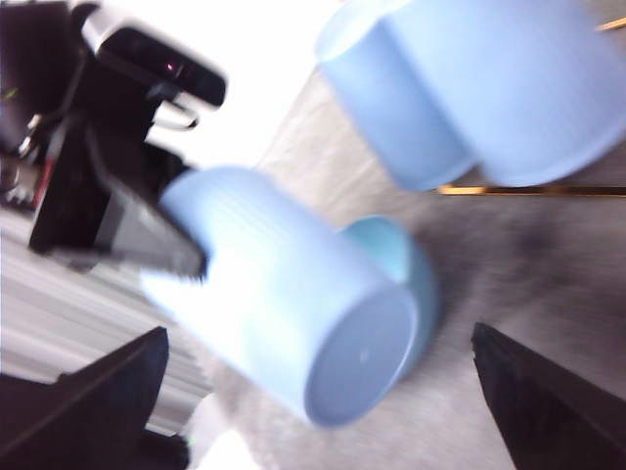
Measure how far the point at (605, 183) and the point at (226, 194) are from each other. (in inches) Leave out the unit.
7.9
What's the as-the-crow-flies distance from the point at (116, 378) to the point at (451, 67)? (in inches) Leave out the unit.
6.8
Less than 4 inches between the lens and the point at (226, 194)? Yes or no?
No.
